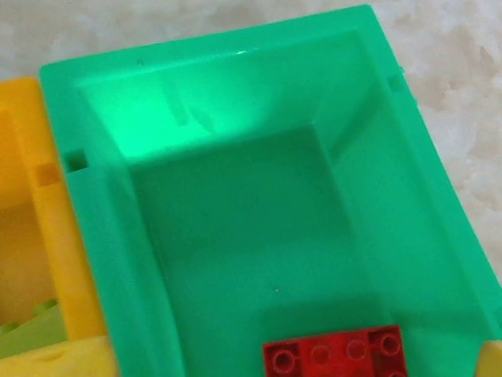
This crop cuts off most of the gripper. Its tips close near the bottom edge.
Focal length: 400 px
### Give the depth of the red lego at (336, 371) relative to the camera. Answer in cm.
Estimated at 17.4 cm.

### What's the left-right separation from the fingertips to the green container at (263, 197), in cm?
About 1.6 cm left, I think.

### left or right to line up w/ the red lego at (336, 371)?
Right, that's it.

### how far till the fingertips are even with the green container at (263, 197)
Answer in cm.
About 12.1 cm along the axis.

